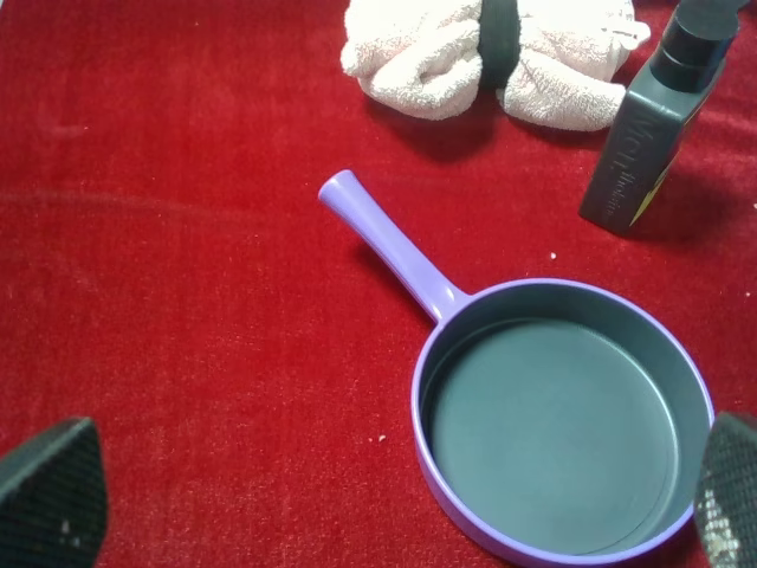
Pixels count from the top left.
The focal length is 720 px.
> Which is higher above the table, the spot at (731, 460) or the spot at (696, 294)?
The spot at (731, 460).
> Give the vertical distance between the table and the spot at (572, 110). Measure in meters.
0.027 m.
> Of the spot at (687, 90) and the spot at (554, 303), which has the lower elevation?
The spot at (554, 303).
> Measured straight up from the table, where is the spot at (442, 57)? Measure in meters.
0.058 m.
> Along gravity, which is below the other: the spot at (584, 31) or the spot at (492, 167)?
The spot at (492, 167).
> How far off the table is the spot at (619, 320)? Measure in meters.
0.020 m.
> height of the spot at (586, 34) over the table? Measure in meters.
0.065 m.
